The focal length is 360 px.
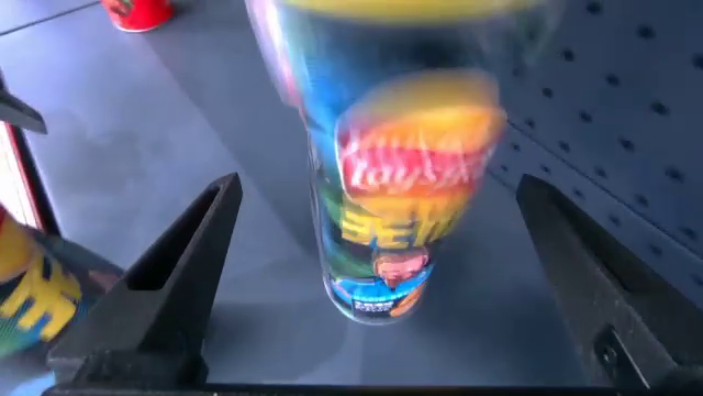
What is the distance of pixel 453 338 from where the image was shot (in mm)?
214

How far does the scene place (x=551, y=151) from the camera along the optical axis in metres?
0.23

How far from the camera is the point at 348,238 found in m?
0.12

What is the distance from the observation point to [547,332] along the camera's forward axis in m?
0.22

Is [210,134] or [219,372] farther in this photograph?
[210,134]

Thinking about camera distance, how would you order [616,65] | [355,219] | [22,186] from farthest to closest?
[22,186] → [616,65] → [355,219]

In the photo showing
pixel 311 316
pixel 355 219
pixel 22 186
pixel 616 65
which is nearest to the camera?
pixel 355 219

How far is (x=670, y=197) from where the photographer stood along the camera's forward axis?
0.19m

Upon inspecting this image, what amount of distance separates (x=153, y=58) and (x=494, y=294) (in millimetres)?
382

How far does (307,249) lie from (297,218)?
2.6 cm

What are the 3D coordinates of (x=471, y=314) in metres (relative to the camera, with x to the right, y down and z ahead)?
(0.076, 0.072, 0.222)

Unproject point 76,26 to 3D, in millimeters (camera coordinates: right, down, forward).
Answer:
(-305, -191, 405)

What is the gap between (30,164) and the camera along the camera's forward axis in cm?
29.3

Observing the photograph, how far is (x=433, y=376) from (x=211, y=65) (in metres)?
0.34

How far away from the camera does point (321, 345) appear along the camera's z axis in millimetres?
210

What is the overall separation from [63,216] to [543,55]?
339mm

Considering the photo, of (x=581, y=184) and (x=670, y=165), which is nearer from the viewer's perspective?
(x=670, y=165)

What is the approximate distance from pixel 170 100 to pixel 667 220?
379 millimetres

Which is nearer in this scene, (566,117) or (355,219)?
(355,219)

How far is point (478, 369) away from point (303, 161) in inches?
7.37

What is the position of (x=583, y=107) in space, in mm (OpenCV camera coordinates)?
(132, -51, 202)

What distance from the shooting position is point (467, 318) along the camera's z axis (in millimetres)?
221

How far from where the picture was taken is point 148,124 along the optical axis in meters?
0.32
